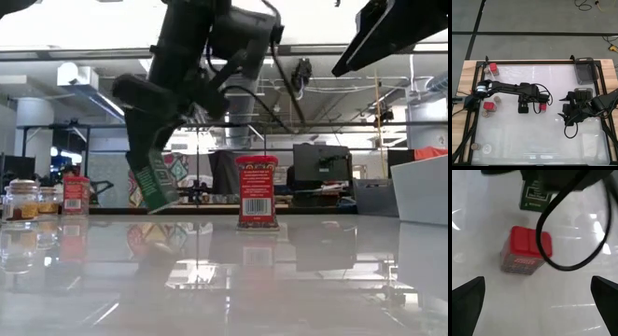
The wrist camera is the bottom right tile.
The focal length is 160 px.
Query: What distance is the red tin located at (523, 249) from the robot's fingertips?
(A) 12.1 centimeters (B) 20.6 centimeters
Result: (A)
